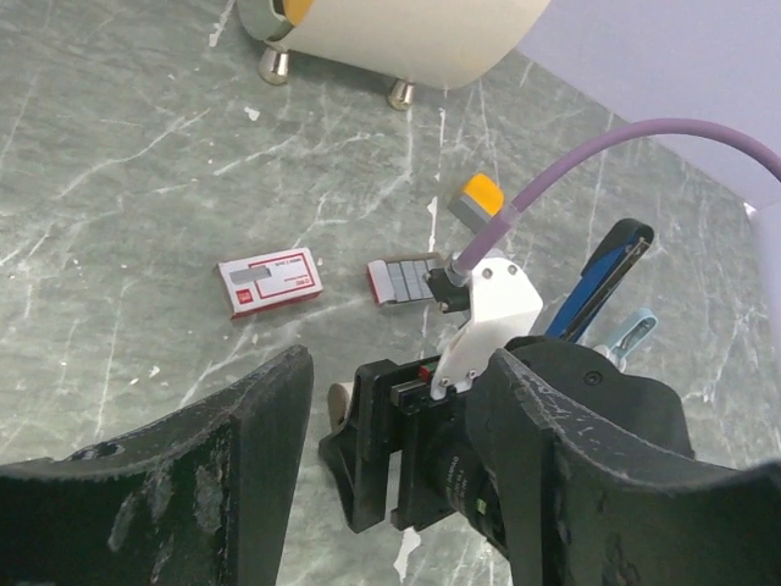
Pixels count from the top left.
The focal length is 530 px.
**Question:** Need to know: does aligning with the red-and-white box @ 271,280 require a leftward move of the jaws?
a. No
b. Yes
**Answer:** b.

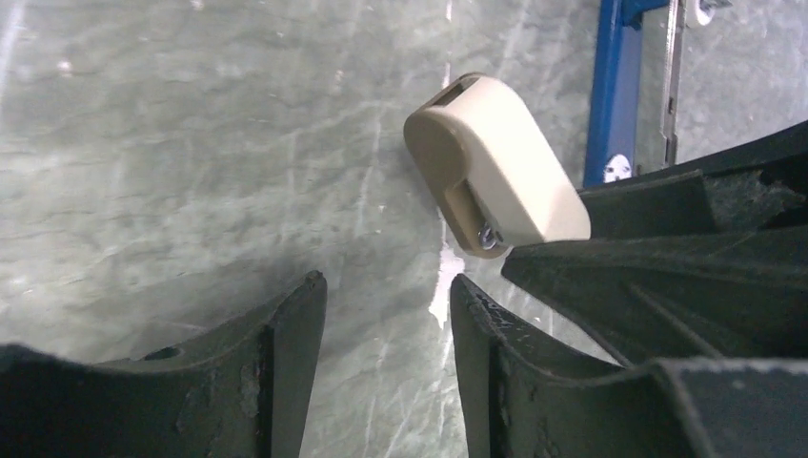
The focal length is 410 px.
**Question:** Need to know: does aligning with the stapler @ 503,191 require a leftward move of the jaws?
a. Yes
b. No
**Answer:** b.

